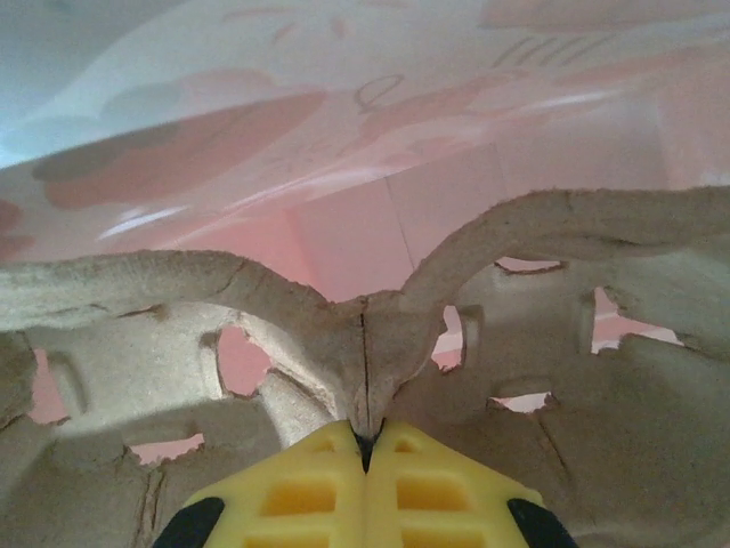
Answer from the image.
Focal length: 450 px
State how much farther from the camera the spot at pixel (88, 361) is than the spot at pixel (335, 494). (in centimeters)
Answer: By about 4.4 cm.
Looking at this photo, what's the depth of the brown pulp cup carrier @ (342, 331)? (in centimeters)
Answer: 8.5 cm from the camera.
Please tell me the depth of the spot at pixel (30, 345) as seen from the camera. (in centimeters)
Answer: Around 10.3 cm.
